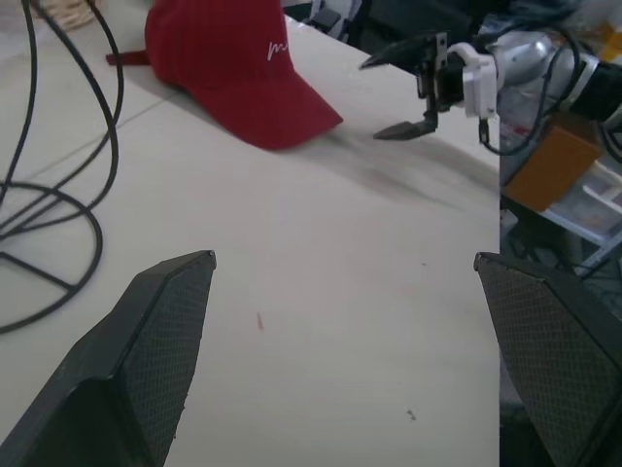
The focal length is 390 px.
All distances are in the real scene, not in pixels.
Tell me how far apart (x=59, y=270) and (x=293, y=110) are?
28.4 centimetres

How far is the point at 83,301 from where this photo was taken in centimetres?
24.2

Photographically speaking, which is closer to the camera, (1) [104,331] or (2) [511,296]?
(1) [104,331]

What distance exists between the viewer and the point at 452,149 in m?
0.523

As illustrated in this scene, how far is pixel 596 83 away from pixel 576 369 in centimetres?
47.1

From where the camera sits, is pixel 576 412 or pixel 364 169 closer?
pixel 576 412

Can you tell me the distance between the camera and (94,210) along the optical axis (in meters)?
0.289

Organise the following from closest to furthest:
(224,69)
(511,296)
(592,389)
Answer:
(592,389) < (511,296) < (224,69)

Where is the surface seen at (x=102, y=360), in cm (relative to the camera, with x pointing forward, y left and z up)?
(5.8, 3.2, -1.9)

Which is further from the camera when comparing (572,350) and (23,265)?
(23,265)

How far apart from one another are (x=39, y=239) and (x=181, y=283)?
24.2 cm

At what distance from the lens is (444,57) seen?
39.3cm

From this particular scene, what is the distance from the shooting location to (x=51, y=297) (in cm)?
23.8

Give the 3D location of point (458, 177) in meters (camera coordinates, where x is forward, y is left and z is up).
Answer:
(0.478, -0.185, 0.074)

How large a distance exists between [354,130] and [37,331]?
1.272ft

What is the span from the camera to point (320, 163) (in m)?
0.417

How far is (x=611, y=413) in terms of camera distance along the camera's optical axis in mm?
59

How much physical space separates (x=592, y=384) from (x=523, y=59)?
0.436 meters

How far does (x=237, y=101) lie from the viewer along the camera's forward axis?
1.365 feet

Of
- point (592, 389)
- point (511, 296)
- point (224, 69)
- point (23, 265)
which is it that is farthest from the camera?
point (224, 69)

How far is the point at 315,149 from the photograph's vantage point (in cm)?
43.5

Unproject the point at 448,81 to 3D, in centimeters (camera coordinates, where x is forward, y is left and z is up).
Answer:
(39.7, -14.4, 16.3)

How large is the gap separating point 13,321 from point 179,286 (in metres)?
0.211
